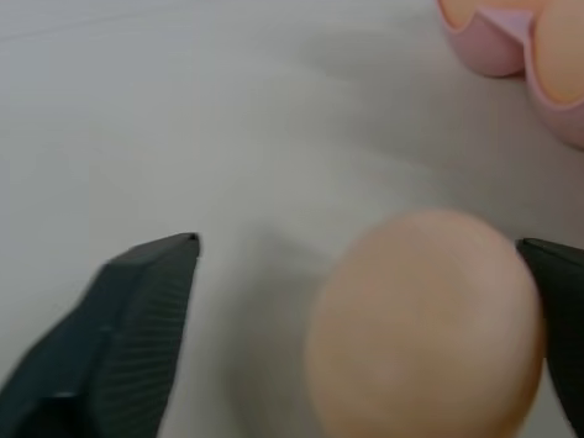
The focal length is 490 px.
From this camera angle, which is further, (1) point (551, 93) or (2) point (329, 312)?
(1) point (551, 93)

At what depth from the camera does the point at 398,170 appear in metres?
0.14

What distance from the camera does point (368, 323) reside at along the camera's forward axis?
3.07 inches

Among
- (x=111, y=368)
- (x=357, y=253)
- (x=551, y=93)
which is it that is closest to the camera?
(x=111, y=368)

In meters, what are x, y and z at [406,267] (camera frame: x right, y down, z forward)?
(0.019, 0.008, 0.080)

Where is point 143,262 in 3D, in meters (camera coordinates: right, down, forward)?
(-0.023, 0.007, 0.077)

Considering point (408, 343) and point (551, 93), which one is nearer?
point (408, 343)

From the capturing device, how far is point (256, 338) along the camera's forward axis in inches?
4.08

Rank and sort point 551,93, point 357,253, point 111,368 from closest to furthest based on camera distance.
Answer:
1. point 111,368
2. point 357,253
3. point 551,93

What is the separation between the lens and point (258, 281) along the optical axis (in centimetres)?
11.4

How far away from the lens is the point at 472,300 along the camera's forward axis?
0.07m

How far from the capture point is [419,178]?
5.42 inches

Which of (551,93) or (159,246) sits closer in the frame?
(159,246)

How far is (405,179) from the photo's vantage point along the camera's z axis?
0.451 ft

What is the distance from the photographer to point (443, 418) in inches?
2.77

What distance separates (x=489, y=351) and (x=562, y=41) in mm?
91

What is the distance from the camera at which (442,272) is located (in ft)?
0.25

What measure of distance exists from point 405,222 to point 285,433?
4.6 cm

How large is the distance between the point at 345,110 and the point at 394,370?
4.08 inches

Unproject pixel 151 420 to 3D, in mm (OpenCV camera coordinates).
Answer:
(-21, 30, 74)

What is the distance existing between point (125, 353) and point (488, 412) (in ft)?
0.17

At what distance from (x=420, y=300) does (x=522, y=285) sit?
0.059 ft

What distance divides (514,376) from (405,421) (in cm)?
1.8
